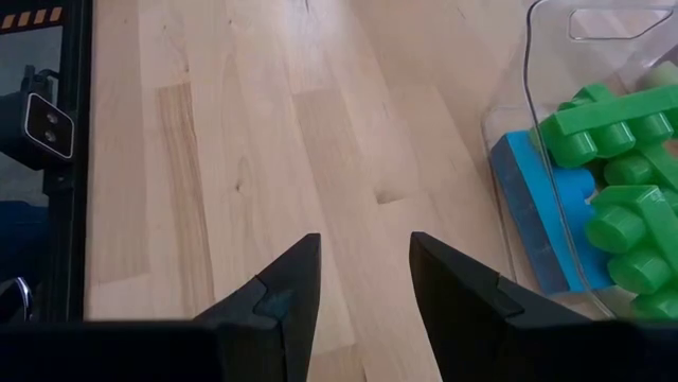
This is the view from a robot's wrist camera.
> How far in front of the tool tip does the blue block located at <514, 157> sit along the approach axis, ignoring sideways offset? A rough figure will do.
7 in.
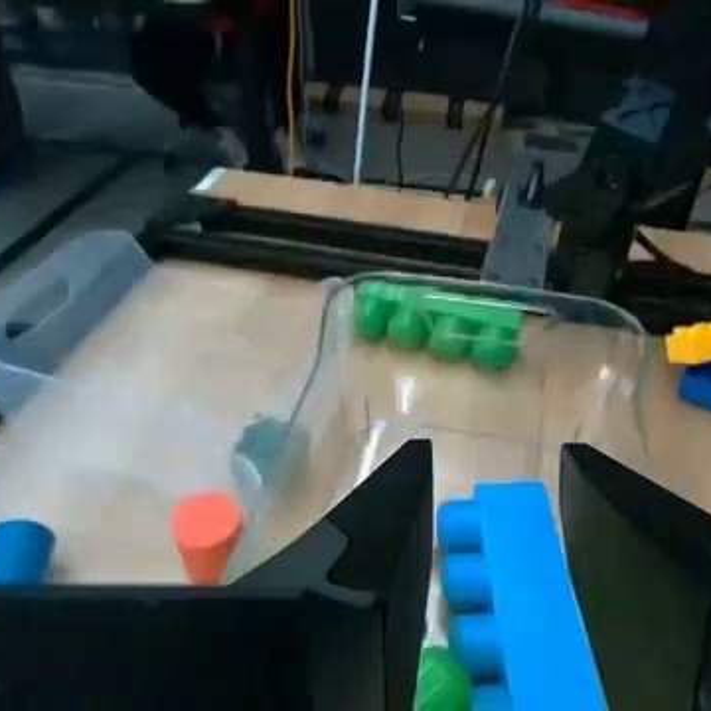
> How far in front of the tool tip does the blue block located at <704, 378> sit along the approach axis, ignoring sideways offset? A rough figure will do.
12 in.
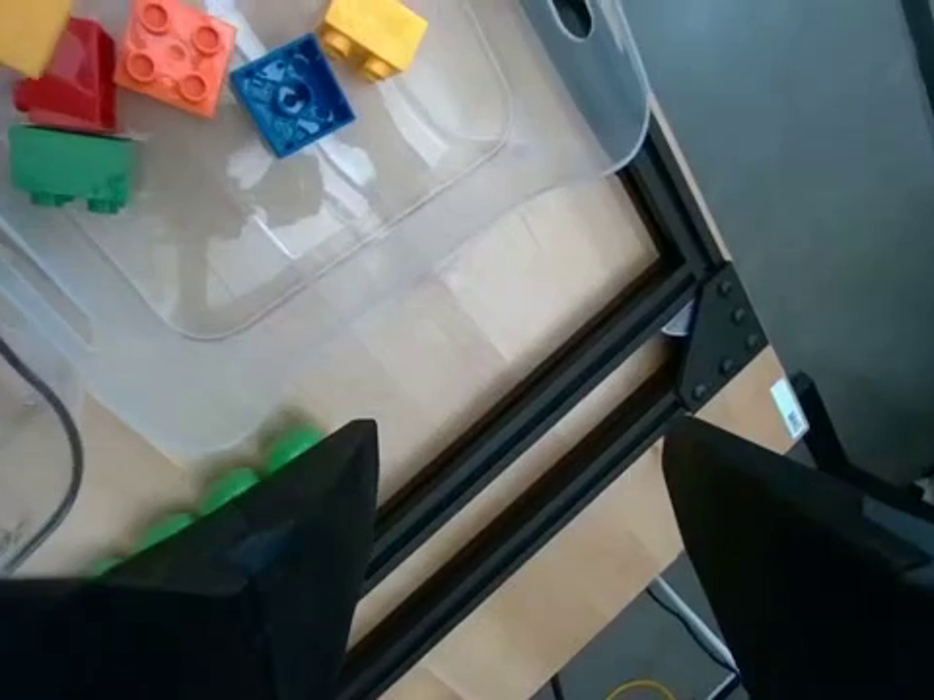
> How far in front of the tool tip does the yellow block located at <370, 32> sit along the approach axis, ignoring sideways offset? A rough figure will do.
6 in.
